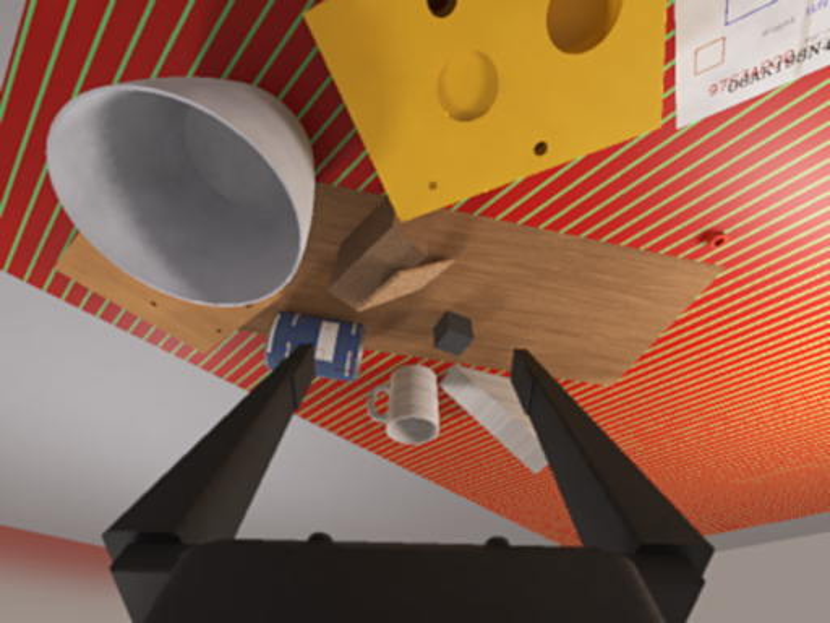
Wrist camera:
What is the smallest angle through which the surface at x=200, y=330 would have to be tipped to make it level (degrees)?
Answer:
around 0 degrees
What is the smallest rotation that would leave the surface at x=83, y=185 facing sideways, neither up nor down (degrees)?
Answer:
around 4 degrees
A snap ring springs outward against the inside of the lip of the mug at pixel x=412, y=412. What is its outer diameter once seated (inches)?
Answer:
around 2.6in
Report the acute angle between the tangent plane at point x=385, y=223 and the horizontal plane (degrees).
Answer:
around 89 degrees
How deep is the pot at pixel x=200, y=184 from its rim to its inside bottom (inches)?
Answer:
around 4.9in
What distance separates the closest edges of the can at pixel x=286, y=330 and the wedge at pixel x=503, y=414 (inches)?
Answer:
around 5.4in
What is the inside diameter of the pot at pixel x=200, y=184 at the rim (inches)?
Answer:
around 5.9in
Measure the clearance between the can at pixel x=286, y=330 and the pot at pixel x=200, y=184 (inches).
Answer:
around 4.2in
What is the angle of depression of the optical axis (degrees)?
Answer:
around 48 degrees
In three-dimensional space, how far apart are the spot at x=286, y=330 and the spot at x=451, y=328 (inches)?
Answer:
around 7.6in
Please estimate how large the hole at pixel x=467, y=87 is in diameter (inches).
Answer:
around 1.6in
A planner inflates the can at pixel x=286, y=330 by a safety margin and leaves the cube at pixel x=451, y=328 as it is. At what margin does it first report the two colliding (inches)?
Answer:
around 3.4in
